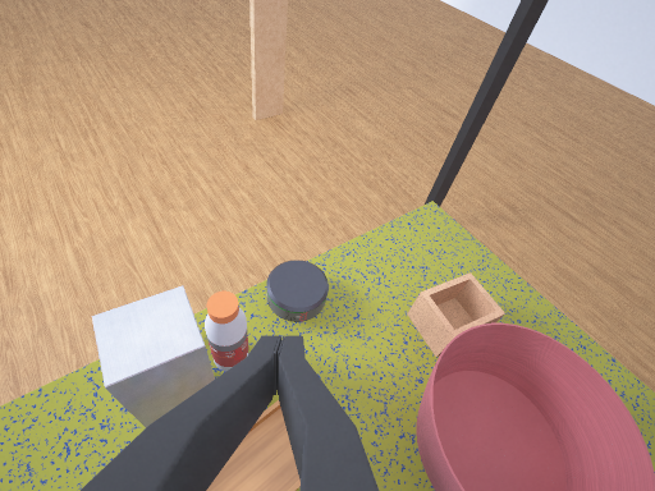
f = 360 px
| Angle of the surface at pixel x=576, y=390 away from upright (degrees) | 11 deg |
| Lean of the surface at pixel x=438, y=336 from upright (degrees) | 0 deg |
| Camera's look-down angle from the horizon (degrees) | 49 deg |
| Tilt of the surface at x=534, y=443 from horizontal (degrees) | 0 deg |
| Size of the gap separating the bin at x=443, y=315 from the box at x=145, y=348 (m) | 0.272 m |
